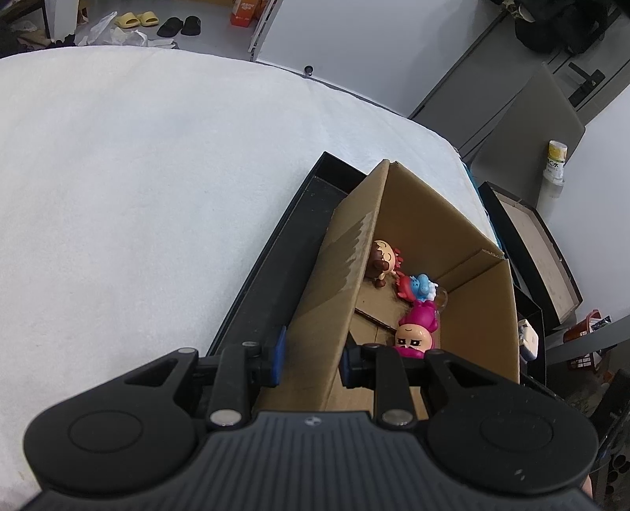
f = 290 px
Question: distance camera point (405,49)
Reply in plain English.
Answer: Estimated at 1.088 m.

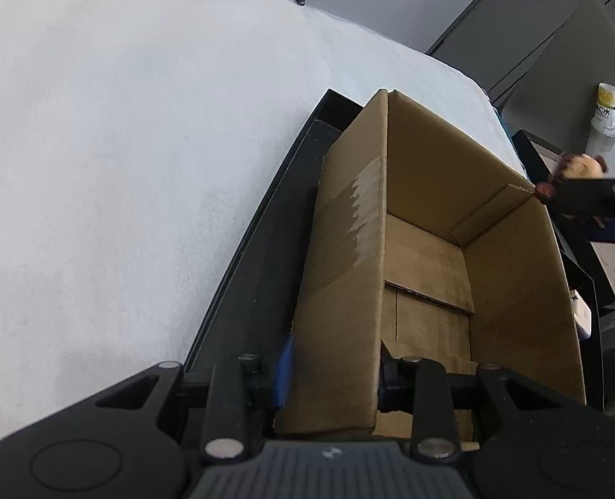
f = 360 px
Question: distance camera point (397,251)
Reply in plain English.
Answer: Estimated at 0.258 m.

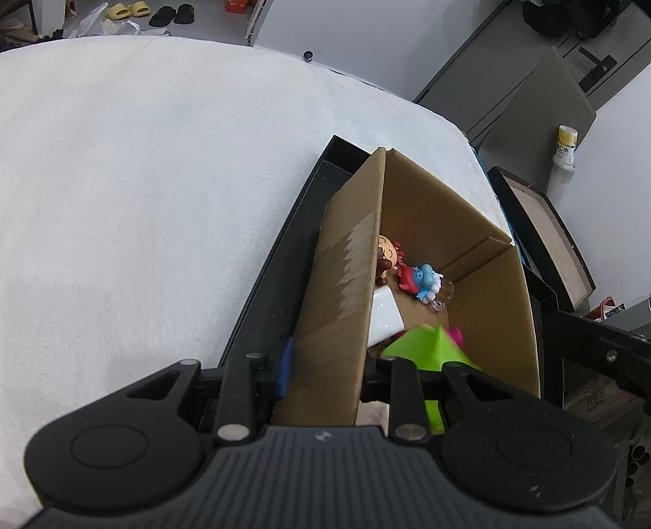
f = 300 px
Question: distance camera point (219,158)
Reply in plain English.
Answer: Estimated at 0.255 m.

